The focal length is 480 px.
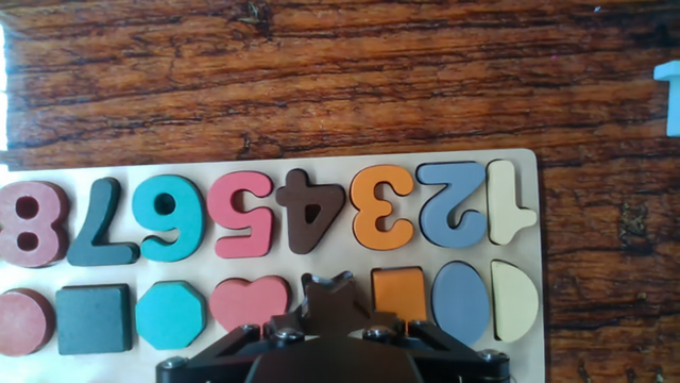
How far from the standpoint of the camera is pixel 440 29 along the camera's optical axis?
0.27m

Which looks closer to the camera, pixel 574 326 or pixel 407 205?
pixel 407 205

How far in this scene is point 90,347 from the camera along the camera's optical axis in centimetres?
24.4

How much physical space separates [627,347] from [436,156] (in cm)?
15.9

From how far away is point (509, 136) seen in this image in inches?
10.77

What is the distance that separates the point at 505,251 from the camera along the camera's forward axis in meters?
0.26

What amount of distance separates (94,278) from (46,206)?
0.04 m

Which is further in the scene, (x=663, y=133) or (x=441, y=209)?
(x=663, y=133)

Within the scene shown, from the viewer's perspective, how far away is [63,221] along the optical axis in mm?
248

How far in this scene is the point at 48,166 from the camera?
0.846 feet

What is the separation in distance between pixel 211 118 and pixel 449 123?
0.13 metres

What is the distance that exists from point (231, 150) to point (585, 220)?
205 millimetres

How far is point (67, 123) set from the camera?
0.26 metres

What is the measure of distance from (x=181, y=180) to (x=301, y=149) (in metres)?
0.07

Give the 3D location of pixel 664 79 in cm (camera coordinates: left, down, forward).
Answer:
(-18.4, -6.2, 27.6)

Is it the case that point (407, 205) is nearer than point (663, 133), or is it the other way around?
point (407, 205)

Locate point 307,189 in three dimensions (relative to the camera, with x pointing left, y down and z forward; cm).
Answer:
(1.8, 0.1, 24.6)

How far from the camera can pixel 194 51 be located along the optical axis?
263mm

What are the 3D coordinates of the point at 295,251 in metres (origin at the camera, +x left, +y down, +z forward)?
(0.024, 0.033, 0.246)

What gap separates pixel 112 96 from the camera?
26.1 cm

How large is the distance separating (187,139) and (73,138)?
0.196ft
